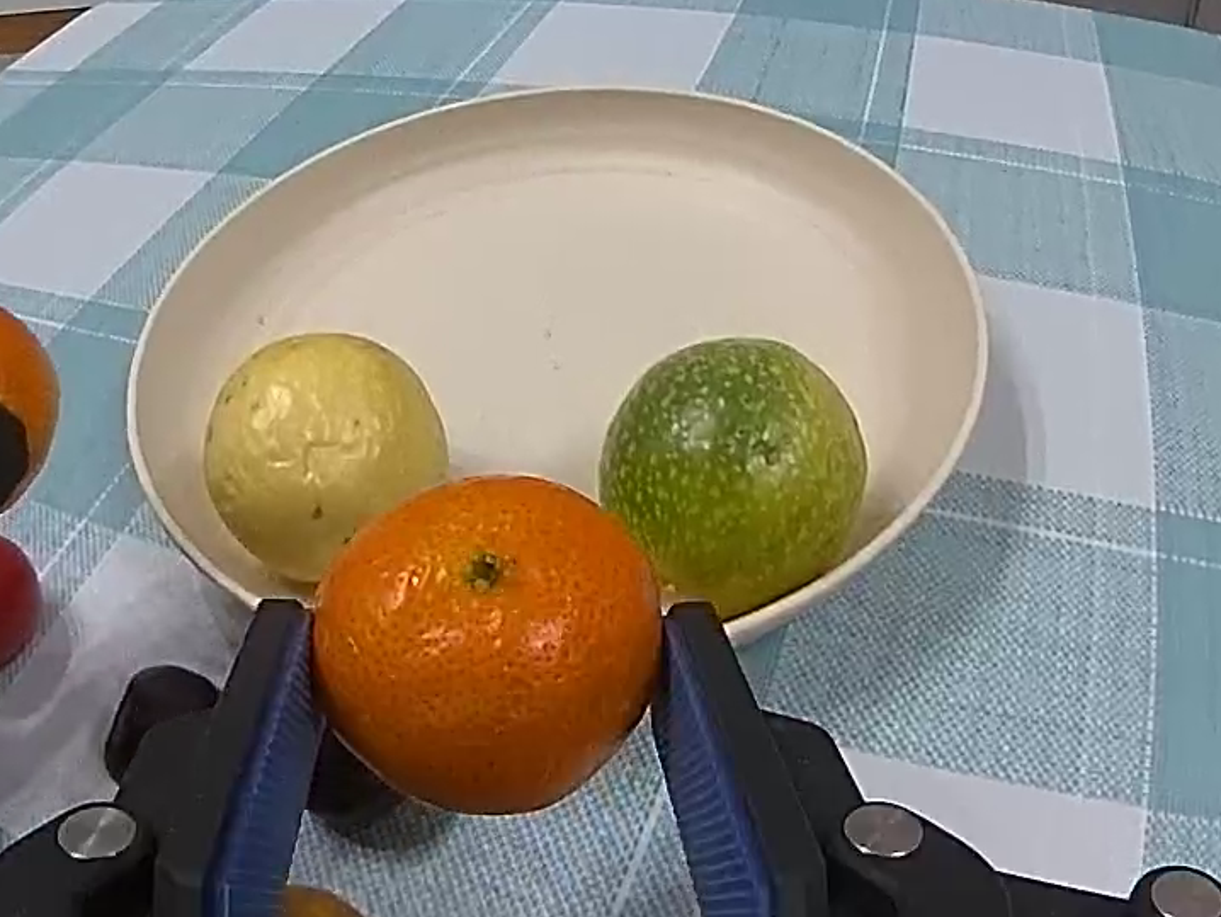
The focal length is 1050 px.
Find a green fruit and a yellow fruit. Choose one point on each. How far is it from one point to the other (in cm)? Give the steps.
Green fruit: at (733, 467), depth ≈ 16.7 cm
Yellow fruit: at (327, 427), depth ≈ 18.3 cm
Gap across the image ≈ 6.9 cm
Depth gap = 18.3 − 16.7 = 1.6 cm
Straight-line distance = √(gap across the image² + depth gap²) = √(6.9² + 1.6²) = 7.1 cm
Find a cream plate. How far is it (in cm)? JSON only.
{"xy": [543, 244], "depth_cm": 28.4}
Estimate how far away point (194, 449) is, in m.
0.23
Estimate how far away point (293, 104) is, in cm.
38.6
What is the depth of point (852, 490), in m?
0.17
